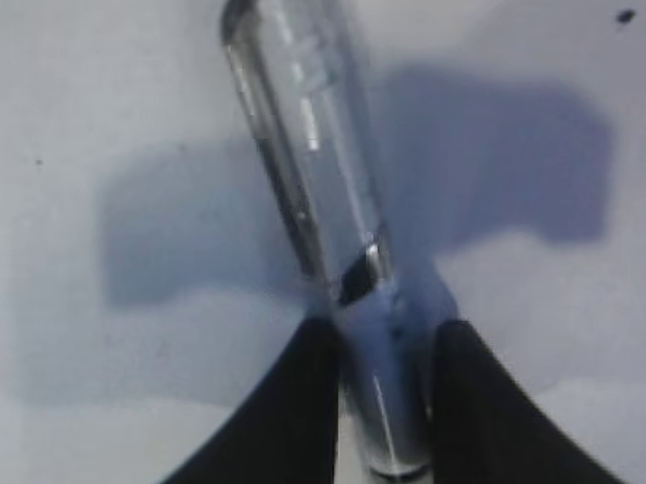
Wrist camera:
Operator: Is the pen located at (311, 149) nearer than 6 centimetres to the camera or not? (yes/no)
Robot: No.
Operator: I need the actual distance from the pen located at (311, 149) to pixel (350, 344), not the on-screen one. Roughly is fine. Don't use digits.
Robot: Three centimetres.
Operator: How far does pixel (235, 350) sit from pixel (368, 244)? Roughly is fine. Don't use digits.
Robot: Three centimetres.
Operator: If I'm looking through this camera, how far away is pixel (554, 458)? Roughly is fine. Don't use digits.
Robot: Eight centimetres.
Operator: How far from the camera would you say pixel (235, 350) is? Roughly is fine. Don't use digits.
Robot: Twelve centimetres.
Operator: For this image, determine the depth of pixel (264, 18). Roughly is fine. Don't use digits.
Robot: Ten centimetres.
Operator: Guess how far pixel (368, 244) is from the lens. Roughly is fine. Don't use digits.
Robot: Eleven centimetres.
